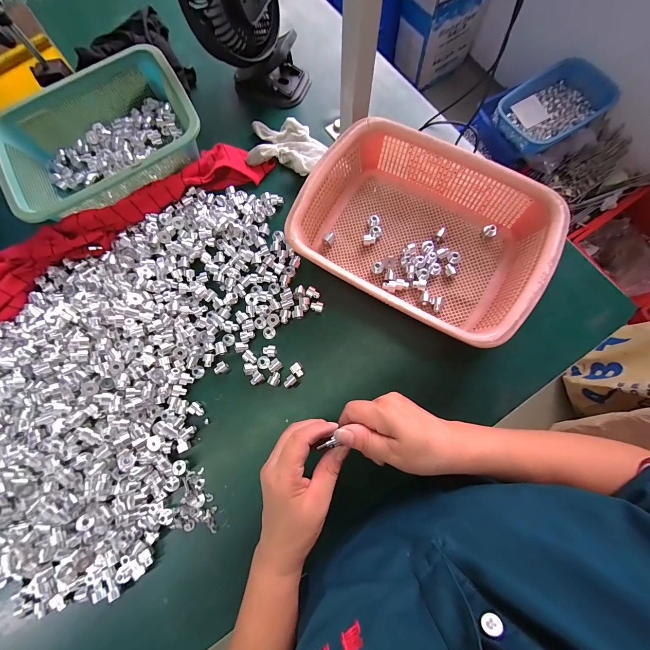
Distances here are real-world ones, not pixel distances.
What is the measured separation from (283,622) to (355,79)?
57.7 cm

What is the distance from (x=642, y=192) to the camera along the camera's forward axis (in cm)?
99.8

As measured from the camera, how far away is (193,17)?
1.225ft

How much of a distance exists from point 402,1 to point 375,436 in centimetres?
151.1

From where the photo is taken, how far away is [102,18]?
573 millimetres

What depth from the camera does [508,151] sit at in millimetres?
1038

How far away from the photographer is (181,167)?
450 mm

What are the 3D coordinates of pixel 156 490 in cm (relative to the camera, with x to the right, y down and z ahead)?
(-19.9, 19.5, 35.7)

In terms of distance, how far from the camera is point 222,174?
45.6 cm

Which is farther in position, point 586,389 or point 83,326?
point 586,389

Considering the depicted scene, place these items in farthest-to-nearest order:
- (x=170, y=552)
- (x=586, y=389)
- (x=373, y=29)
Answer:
(x=586, y=389)
(x=170, y=552)
(x=373, y=29)

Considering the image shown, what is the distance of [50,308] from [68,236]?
0.102m

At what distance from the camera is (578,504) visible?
0.753 ft

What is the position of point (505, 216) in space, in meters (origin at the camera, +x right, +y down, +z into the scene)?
(0.243, -0.145, 0.405)

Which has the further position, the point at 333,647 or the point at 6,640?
the point at 6,640

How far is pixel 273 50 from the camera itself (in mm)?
450

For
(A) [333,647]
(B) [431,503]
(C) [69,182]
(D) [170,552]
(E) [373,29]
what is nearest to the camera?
(A) [333,647]

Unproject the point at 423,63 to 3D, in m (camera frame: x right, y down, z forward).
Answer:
(0.383, -1.017, 1.175)

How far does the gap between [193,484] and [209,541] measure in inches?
2.67

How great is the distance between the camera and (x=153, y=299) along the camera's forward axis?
41.6 centimetres

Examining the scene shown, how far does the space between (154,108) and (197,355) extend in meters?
0.408

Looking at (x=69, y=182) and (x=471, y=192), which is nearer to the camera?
(x=471, y=192)

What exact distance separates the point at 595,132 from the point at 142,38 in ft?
4.127
